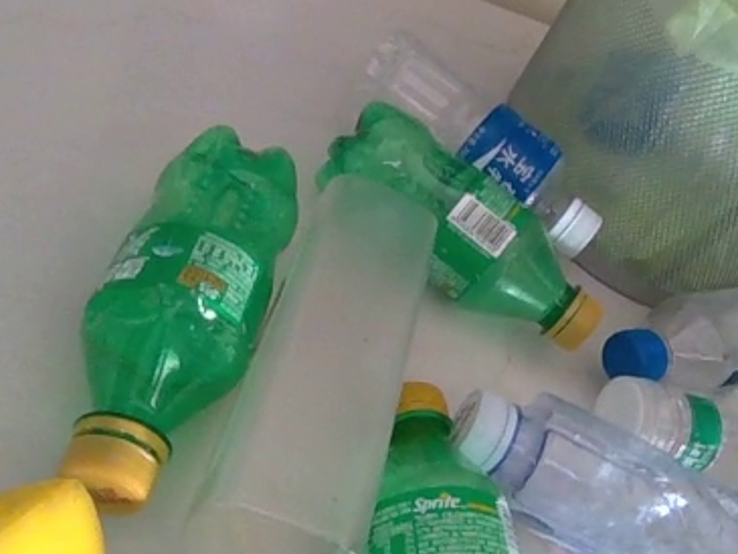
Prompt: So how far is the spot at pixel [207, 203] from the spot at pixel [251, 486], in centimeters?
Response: That's roughly 11.3 cm.

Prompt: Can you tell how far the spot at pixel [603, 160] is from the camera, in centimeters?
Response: 43.5 cm or so.

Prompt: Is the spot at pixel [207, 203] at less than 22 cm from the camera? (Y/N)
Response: N

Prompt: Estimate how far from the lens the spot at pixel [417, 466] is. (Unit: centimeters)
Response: I'd say 29.9 cm.

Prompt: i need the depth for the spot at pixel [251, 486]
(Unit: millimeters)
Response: It's 258 mm away.

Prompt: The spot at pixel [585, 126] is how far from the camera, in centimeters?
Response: It's about 44.0 cm away.

